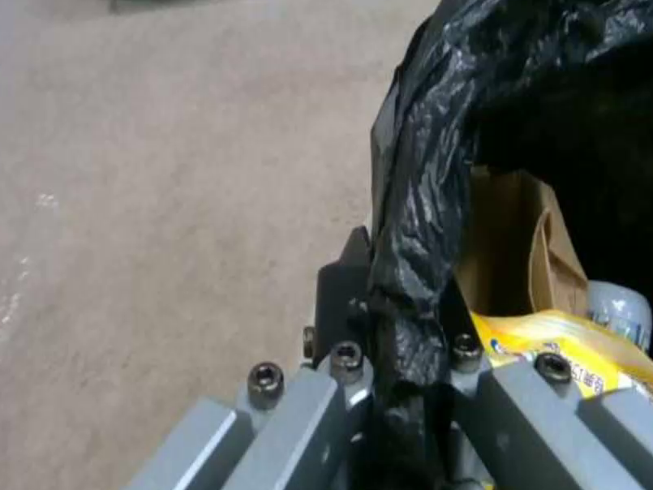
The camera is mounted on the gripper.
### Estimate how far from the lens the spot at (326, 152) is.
66.3 cm

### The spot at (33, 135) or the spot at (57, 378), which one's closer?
the spot at (57, 378)

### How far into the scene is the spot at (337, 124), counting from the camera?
69.8 cm

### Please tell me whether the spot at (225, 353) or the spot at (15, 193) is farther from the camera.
the spot at (15, 193)

